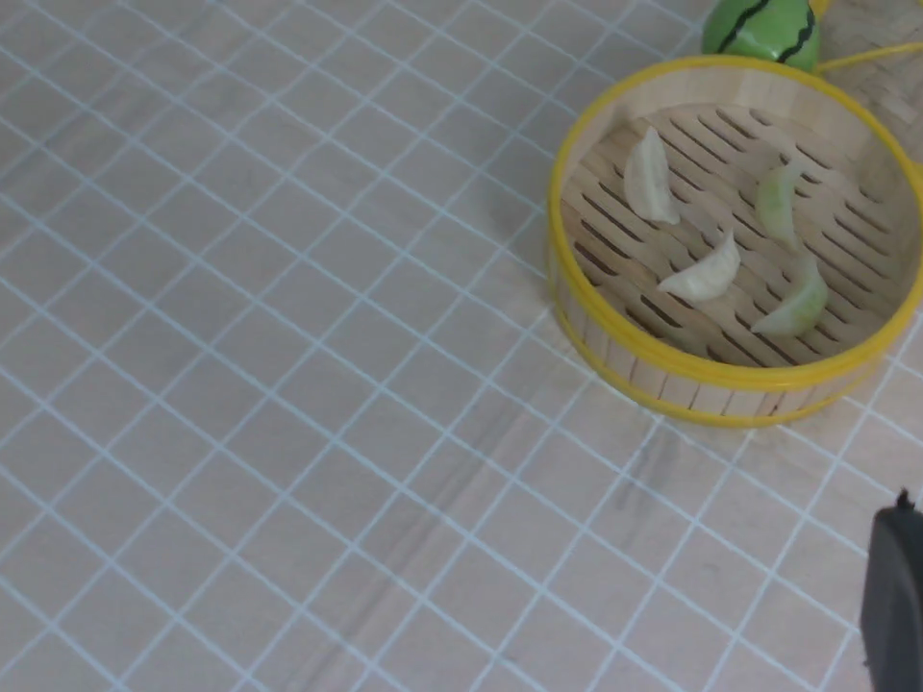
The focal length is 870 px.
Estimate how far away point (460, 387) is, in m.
0.518
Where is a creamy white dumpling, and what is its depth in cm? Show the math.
Location: (649, 195)
Endpoints: (638, 143), (655, 221)
Apparent size = √((655 − 638)² + (221 − 143)²) = 80 px
Actual size ≈ 4.8 cm
Distance = focal length × actual size / apparent size = 870 × 4.8 / 80 = 52.2 cm
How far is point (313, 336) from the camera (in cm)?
53.0
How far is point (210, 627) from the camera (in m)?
0.457
